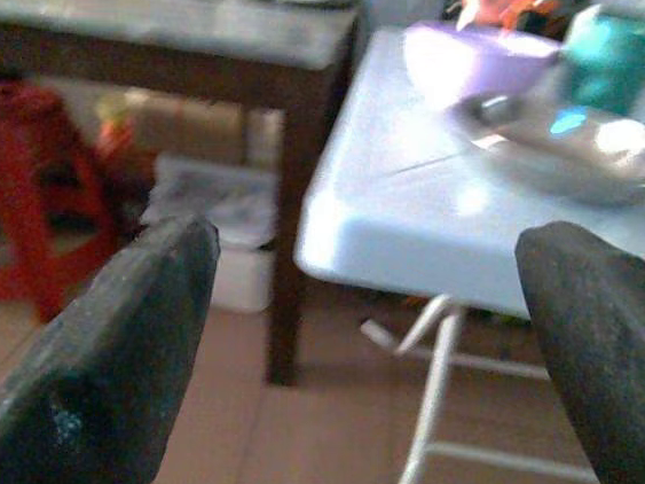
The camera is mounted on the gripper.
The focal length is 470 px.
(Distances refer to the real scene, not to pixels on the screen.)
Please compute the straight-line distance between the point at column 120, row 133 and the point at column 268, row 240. Roughly 567 millimeters in a straight line.
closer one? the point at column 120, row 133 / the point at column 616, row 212 That's the point at column 616, row 212.
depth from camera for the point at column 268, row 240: About 1009 millimeters from the camera.
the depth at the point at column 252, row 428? Approximately 910 millimeters.
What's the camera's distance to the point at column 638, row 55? About 373 millimeters from the camera.
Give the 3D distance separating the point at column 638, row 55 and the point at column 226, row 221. Just about 808 millimeters.
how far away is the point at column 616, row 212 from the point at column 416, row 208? Roughly 130 millimeters.
